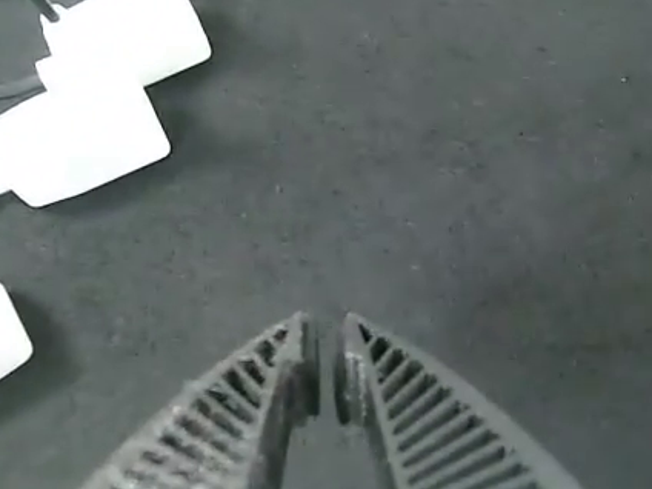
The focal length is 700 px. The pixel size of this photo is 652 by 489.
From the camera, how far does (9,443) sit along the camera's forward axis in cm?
20.4

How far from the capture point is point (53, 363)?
0.212 m

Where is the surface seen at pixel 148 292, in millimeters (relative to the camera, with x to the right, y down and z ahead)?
(-54, 15, 217)

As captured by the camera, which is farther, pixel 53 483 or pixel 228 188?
pixel 228 188

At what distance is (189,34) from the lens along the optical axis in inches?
9.38

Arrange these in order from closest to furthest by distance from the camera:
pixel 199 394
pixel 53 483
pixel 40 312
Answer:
pixel 199 394
pixel 53 483
pixel 40 312

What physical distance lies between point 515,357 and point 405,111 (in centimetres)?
9.0

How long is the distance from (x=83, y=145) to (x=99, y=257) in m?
0.035

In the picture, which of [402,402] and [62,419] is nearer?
[402,402]

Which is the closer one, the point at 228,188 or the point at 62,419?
the point at 62,419

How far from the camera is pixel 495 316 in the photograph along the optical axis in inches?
7.90

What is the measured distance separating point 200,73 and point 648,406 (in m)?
0.179

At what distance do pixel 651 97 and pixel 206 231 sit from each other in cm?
15.1

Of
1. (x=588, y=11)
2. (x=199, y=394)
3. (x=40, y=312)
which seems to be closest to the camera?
(x=199, y=394)

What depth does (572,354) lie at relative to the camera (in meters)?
0.194

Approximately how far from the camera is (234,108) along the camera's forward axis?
0.241 metres

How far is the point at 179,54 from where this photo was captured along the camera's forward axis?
242 millimetres

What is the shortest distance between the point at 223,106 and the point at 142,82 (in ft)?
0.096

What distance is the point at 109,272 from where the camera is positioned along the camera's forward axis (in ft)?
0.726

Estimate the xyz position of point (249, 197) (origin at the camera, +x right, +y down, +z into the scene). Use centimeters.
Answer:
(-2.4, -1.5, 22.6)

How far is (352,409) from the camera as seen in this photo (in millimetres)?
122

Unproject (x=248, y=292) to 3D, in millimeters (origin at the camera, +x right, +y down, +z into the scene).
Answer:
(-23, 15, 213)

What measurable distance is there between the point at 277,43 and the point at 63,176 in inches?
3.35
